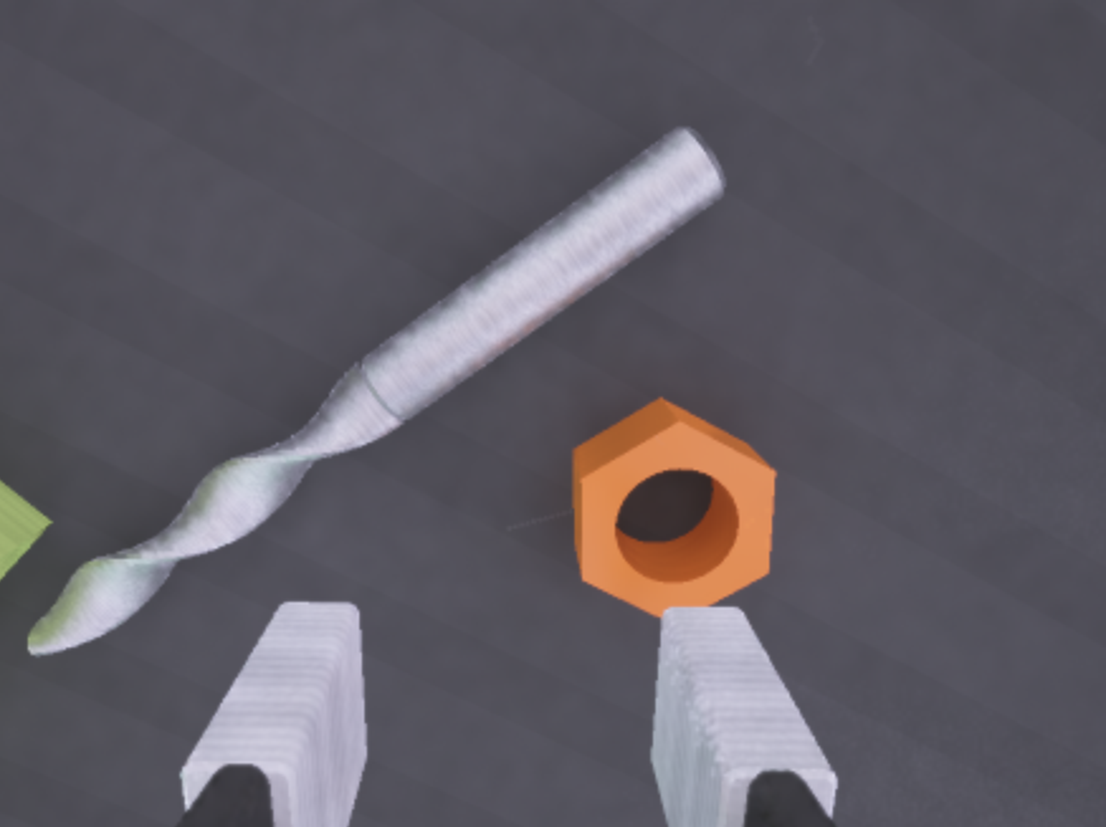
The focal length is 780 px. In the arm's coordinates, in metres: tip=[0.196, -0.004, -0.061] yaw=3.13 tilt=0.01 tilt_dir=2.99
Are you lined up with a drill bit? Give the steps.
Drill bit: at (408, 373)
Where the gripper would land: (508, 556)
Error right in the picture ≈ -0.013 m
Error up in the picture ≈ 0.031 m
Picture right, in the arm's axes = (cos(yaw), sin(yaw)) = (cos(3.13), sin(3.13)) = (-1.000, 0.012)
Picture up, in the arm's axes = (-sin(yaw), cos(yaw)) = (-0.012, -1.000)
Move = error right × picture right + error up × picture up = -0.013 × (-1.000, 0.012) + 0.031 × (-0.012, -1.000) = (0.013, -0.031) m
New position = tip + move = (0.196, -0.004) + (0.013, -0.031) = (0.209, -0.035) m
Length of the move = √(0.013² + (-0.031)²) = 0.034 m
Lined up (within 0.02 m)? 0.034 ≥ 0.02, so no
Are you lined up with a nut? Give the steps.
Nut: at (702, 550)
Where the gripper would land: (508, 556)
Error right in the picture ≈ 0.028 m
Error up in the picture ≈ 0.004 m
Picture right, in the arm's axes = (cos(yaw), sin(yaw)) = (cos(3.13), sin(3.13)) = (-1.000, 0.012)
Picture up, in the arm's axes = (-sin(yaw), cos(yaw)) = (-0.012, -1.000)
Move = error right × picture right + error up × picture up = 0.028 × (-1.000, 0.012) + 0.004 × (-0.012, -1.000) = (-0.028, -0.004) m
New position = tip + move = (0.196, -0.004) + (-0.028, -0.004) = (0.168, -0.008) m
Length of the move = √((-0.028)² + (-0.004)²) = 0.028 m
Lined up (within 0.02 m)? 0.028 ≥ 0.02, so no
